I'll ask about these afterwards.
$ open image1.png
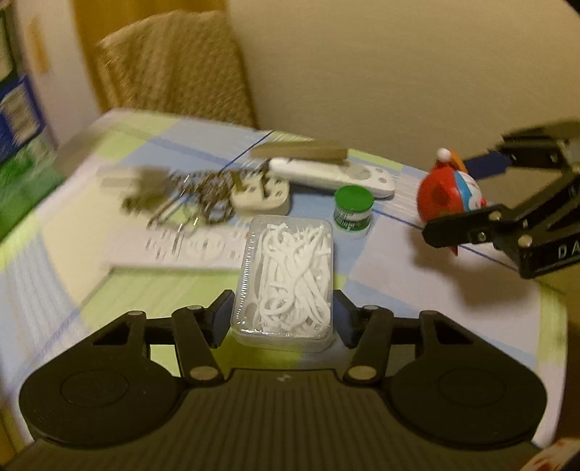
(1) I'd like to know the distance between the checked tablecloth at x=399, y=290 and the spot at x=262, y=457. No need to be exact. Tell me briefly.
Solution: Roughly 16 cm in a straight line.
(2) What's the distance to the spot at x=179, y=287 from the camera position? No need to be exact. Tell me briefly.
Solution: 19 cm.
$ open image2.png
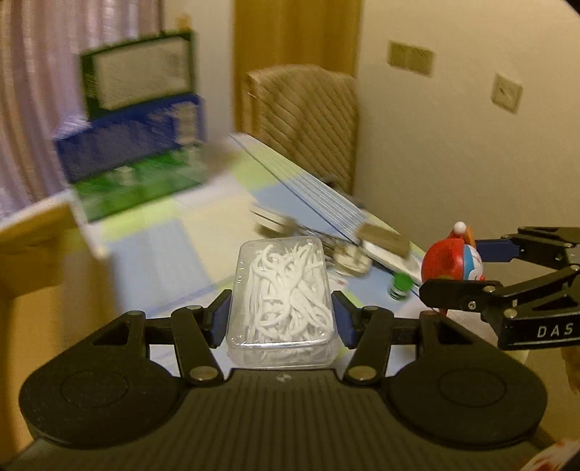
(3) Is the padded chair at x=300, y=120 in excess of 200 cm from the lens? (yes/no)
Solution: No
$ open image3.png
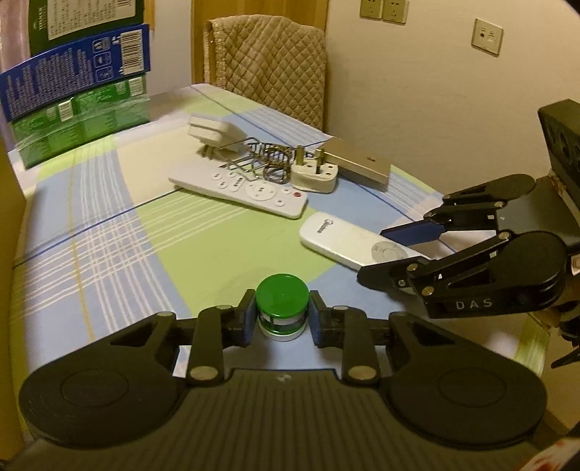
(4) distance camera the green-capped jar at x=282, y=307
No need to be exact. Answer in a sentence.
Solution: That's 14 cm.
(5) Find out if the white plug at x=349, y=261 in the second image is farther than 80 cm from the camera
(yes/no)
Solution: No
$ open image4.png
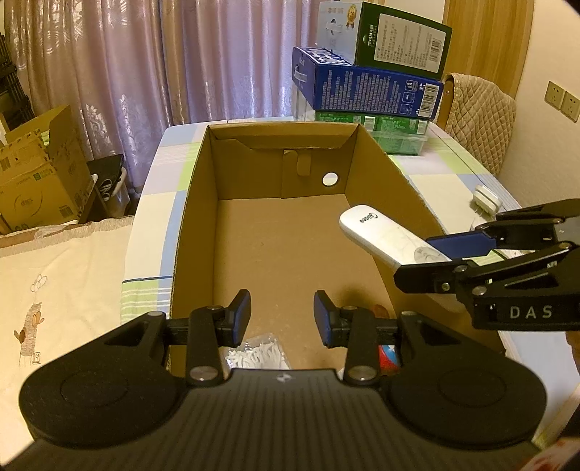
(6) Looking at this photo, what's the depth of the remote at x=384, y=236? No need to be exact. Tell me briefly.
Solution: Roughly 18 cm.
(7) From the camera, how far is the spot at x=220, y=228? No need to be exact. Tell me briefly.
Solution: Depth: 37 cm.
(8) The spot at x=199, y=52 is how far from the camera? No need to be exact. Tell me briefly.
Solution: Close to 110 cm.
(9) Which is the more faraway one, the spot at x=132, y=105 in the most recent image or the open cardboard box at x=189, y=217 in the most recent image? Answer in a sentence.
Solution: That would be the spot at x=132, y=105 in the most recent image.
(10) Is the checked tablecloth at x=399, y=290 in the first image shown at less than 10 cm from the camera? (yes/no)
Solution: No
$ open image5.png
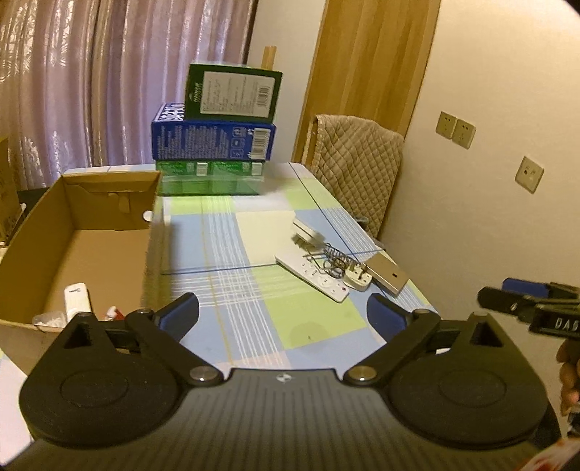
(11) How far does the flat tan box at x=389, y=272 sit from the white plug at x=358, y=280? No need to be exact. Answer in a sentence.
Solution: It comes to 8 cm.
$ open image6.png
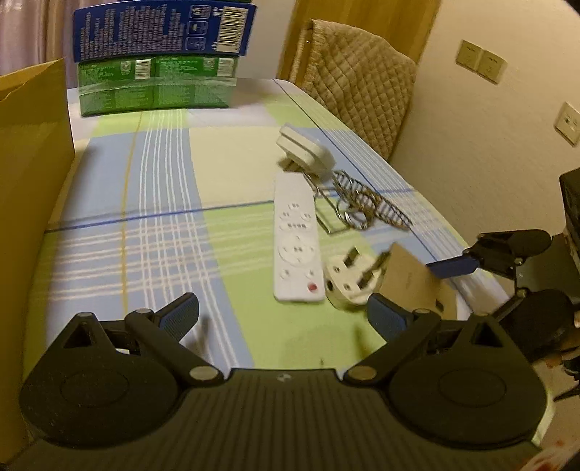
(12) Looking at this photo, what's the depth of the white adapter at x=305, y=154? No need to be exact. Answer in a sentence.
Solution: That's 28 cm.
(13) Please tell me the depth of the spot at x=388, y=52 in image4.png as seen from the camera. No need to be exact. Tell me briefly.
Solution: Depth: 38 cm.
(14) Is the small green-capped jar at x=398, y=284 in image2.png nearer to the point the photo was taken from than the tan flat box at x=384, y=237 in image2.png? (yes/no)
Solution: Yes
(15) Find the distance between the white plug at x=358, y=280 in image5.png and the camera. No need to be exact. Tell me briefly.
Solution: Depth: 47 cm.
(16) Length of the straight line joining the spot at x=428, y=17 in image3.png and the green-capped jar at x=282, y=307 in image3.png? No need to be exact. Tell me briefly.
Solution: 85 cm or so.
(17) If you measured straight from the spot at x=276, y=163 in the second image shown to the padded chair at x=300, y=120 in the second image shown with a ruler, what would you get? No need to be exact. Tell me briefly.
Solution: roughly 24 cm
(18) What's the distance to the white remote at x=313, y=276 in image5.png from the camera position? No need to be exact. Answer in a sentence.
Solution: Its depth is about 47 cm.
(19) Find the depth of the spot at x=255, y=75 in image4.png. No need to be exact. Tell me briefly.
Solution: Looks like 127 cm.
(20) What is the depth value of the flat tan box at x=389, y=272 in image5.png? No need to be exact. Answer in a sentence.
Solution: I'd estimate 50 cm.
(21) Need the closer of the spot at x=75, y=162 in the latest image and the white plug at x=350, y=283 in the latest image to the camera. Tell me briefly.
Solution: Closer: the white plug at x=350, y=283 in the latest image
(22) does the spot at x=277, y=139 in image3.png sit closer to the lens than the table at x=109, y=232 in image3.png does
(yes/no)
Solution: No
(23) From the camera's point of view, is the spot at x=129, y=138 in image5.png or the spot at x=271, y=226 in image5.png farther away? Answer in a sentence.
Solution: I think the spot at x=129, y=138 in image5.png.
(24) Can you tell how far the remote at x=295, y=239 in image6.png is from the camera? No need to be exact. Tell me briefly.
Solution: Maybe 23 cm.
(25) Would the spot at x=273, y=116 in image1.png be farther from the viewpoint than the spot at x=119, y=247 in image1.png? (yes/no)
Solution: Yes
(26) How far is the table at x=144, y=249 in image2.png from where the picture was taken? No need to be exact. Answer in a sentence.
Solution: The camera is 39 cm from the table at x=144, y=249 in image2.png.
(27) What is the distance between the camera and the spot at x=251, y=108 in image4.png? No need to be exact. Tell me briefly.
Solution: Approximately 141 cm.
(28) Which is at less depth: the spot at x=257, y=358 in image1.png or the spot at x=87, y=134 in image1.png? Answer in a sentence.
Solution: The spot at x=257, y=358 in image1.png is in front.
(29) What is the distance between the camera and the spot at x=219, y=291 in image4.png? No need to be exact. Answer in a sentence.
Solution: It's roughly 30 cm from the lens.
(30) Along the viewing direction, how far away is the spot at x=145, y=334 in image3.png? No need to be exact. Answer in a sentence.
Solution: I'd say 8 cm.
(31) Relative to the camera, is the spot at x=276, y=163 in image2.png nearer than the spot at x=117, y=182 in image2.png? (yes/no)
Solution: No
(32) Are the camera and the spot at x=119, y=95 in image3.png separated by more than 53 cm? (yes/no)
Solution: No
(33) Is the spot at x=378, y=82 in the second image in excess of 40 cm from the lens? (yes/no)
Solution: Yes
